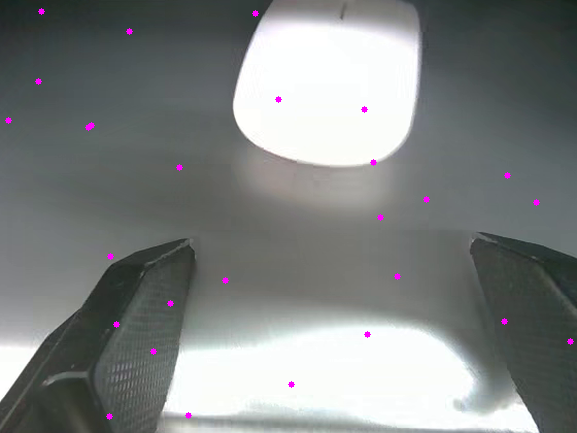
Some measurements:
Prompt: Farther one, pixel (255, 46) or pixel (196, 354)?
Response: Pixel (255, 46) is further.

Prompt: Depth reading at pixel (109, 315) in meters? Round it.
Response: That's 0.06 m.

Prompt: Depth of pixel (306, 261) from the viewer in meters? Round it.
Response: Pixel (306, 261) sits about 0.10 m away.

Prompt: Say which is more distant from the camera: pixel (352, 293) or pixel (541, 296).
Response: Pixel (352, 293) is deeper.

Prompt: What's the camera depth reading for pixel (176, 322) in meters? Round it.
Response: About 0.08 m from the camera.

